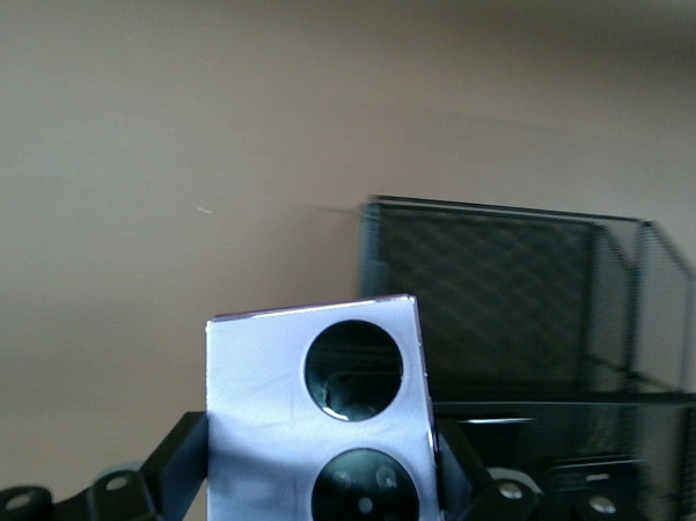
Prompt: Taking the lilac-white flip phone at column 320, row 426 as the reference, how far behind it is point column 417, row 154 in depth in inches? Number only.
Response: 11.0

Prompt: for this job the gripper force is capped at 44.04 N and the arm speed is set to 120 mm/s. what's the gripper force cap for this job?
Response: the gripper force is capped at 44.04 N.

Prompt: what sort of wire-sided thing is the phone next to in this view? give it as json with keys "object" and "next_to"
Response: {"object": "phone", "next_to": "mesh organiser"}

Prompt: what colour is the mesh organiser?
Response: the mesh organiser is black.

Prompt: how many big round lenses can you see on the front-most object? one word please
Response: two

